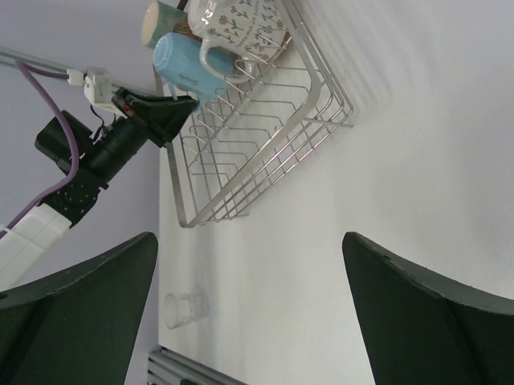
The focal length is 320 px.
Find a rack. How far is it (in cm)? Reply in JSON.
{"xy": [249, 136], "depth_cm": 55.5}
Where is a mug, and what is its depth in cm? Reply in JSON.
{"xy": [246, 27], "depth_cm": 42.9}
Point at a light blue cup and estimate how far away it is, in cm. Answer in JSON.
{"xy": [177, 63], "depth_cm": 47.5}
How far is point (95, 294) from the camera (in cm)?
9.2
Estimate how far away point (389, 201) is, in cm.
34.3
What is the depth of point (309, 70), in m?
0.303
